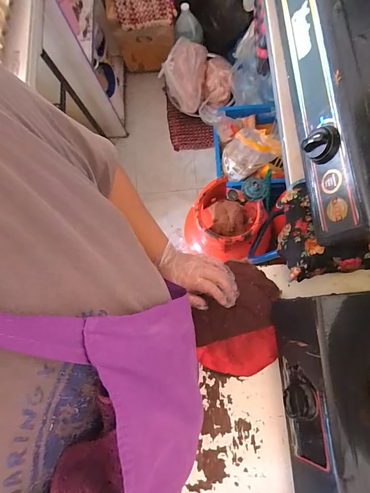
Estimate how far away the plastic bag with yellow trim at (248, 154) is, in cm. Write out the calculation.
Edges: (224, 174), (277, 139)
Real span ≈ 23.6 cm
Span in pixels = √((277 − 224)² + (174 − 139)²) = 64 px
Focal length ≈ 280 px
Distance = focal length × real span / span in pixels = 280 × 23.6 / 64 = 103.2 cm
